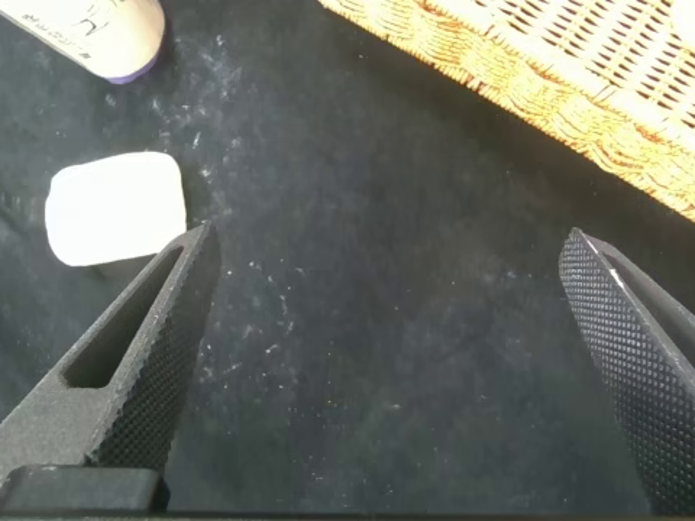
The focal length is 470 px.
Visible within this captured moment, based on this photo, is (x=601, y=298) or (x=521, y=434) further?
(x=521, y=434)

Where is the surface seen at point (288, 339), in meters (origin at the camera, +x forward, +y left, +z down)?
(0.280, 0.035, 0.047)

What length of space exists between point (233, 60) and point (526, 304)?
0.232m

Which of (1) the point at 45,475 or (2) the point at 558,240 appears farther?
(2) the point at 558,240

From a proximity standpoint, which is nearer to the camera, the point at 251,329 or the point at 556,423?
the point at 556,423

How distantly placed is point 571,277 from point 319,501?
8.40 inches

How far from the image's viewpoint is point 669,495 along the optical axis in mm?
77

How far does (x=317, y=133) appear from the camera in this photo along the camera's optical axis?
28.6 cm

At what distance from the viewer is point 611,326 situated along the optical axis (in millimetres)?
98

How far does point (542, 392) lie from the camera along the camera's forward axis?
0.827 feet

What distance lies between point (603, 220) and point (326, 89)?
0.579 ft

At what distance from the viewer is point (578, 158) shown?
0.844 ft

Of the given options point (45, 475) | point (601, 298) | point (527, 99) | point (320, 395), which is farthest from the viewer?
point (320, 395)

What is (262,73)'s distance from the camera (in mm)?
296

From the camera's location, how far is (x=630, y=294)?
0.094 metres

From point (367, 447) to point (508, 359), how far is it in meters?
0.094

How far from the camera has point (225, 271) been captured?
0.957 ft

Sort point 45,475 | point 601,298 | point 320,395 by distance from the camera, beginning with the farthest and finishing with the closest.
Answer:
point 320,395 → point 601,298 → point 45,475

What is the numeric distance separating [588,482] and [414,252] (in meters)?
0.154

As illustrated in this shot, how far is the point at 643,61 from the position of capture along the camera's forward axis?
251mm

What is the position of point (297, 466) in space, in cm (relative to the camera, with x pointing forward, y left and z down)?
(27.3, 2.9, 12.0)

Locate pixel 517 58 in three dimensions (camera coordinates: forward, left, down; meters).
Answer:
(0.214, -0.078, -0.093)

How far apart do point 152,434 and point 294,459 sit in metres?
0.203
